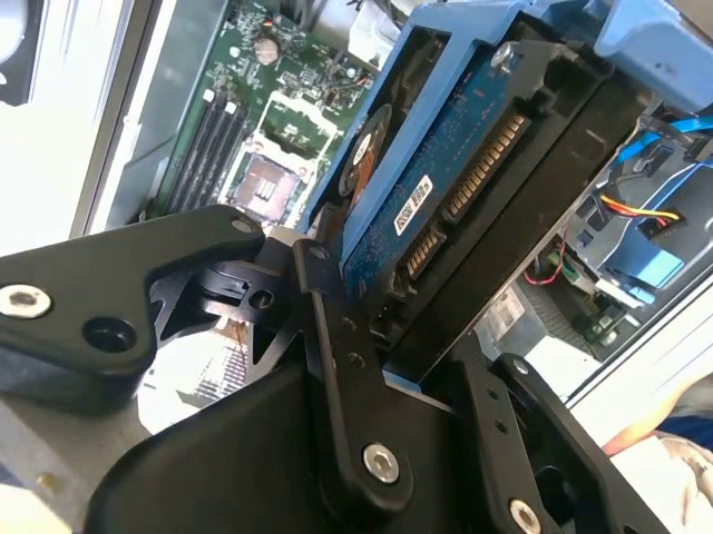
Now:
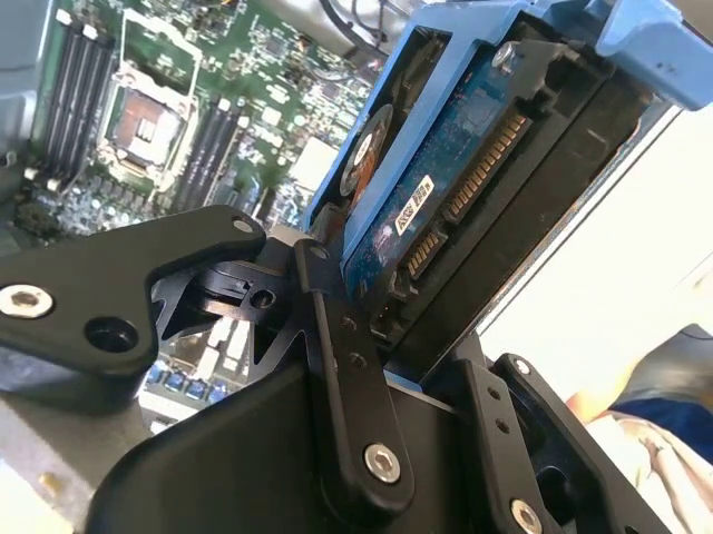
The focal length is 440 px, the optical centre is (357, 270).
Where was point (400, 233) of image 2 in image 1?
moved
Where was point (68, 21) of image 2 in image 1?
[211, 98]
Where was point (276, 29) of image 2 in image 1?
hidden
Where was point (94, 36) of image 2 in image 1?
[233, 110]
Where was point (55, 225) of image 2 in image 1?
hidden
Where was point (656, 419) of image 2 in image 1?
[694, 437]
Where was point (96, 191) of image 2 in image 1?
hidden
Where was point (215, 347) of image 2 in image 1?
hidden
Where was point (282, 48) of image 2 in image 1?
hidden
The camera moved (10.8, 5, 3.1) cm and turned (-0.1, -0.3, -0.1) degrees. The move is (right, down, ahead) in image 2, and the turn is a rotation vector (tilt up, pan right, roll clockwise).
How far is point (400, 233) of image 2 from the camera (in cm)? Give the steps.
In image 1: it moved, so can't triangulate
Estimated depth ≈ 10.5 cm
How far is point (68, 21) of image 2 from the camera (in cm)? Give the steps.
In image 1: (211, 98)
Lens distortion: small
Without the rotation = (211, 98) rotated by (0.1, 0.3, 0.1) degrees = (214, 97)
Shift in x = 214 − 68 = 146 px
Pixels from centre = 214 − 357 = -143 px
Depth = (focal length × move right − pixels from centre × move ahead) / shift = (440 × 10.8 − (-143) × 3.1) / 146 = (4752 − (-443.3)) / 146 = 5195.3 / 146 = 35.6 cm
